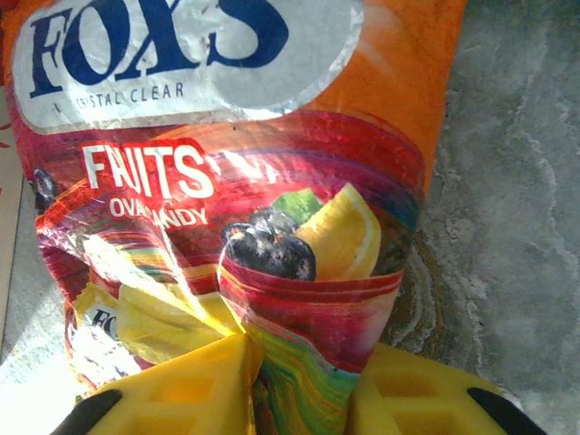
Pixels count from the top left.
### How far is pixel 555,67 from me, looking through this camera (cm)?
7.3 centimeters

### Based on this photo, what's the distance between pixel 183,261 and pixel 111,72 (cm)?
4.3 centimeters

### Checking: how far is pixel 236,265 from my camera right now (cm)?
7.1 centimeters

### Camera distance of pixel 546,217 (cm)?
7.9 centimeters

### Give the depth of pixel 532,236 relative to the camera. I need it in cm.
8.1 centimeters

